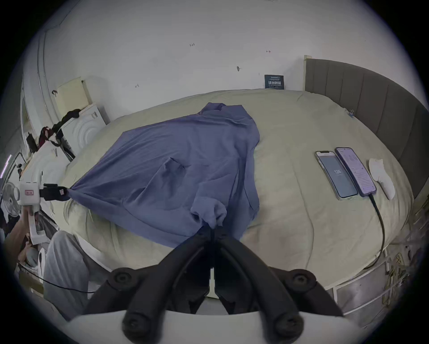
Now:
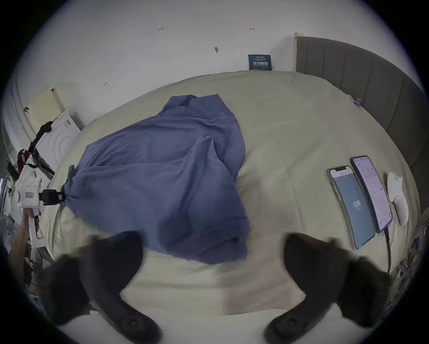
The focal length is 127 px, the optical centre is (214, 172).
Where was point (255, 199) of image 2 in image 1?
[266, 160]
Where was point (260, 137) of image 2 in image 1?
[270, 132]
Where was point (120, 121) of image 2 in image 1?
[157, 117]
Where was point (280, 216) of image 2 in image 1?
[282, 169]
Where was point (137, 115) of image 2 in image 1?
[174, 113]
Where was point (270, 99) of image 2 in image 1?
[279, 111]
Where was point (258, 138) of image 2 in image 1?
[269, 132]
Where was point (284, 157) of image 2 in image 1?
[285, 142]
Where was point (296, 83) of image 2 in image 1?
[302, 100]
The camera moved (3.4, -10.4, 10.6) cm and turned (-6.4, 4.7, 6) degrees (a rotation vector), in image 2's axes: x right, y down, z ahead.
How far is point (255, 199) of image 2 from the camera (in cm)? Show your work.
Match in image 1: (266, 160)
Lens distortion: small
Without the rotation = (266, 160) rotated by (6.4, -4.7, -6) degrees = (253, 141)
Disparity in y = 141 - 199 = -58 px
Pixels from centre = 141 - 172 = -31 px
Depth = (focal length · move down - pixels from centre · move ahead) / disparity = (127 · (-10.4) - (-31) · 10.6) / (-58) = (-1320.8 - (-328.6)) / (-58) = -992.2 / (-58) = 17.1 cm
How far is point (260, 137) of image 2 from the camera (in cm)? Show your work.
Match in image 1: (270, 132)
Lens distortion: too large to triangulate
Estimated depth ≈ 22.9 cm
